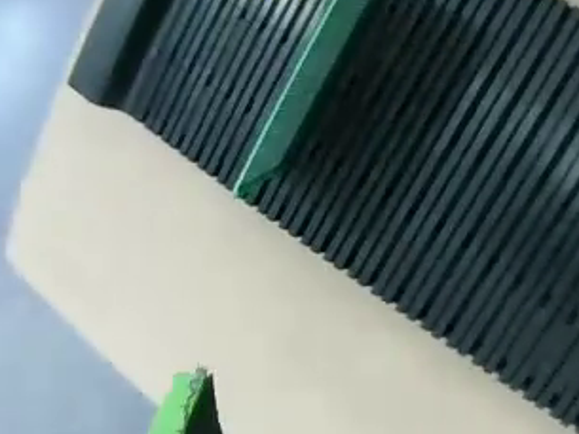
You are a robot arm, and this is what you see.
Work out how much farther pixel (268, 237) lies from the camera than the circuit board near (306, 76) does. I need it in mm. Reply in plain English.
The gap is 68 millimeters.
Work out how much farther pixel (266, 304) lies from the camera than pixel (517, 366) does. I need it in mm. Reply in plain English.
The gap is 84 millimeters.
Work out how much farther pixel (105, 302) lies from the camera than the rack near (568, 217) does. I need it in mm. Reply in plain English.
The gap is 169 millimeters.
Work out how much farther pixel (16, 146) lies from the camera than pixel (447, 230) does. I need it in mm. Reply in plain English.
The gap is 1395 millimeters.
I'd like to know the distance between pixel (517, 366) and pixel (16, 146). I need it in mm. Reply in plain English.
Around 1657 millimeters.
Please tell me the depth of pixel (428, 234) as seen from the camera. I need it in mm. Reply in plain English.
337 millimeters or so.
Find the distance between the rack near (568, 217) and the circuit board near (306, 76). I need it in mm. Reply in plain English.
Around 144 millimeters, point to point.
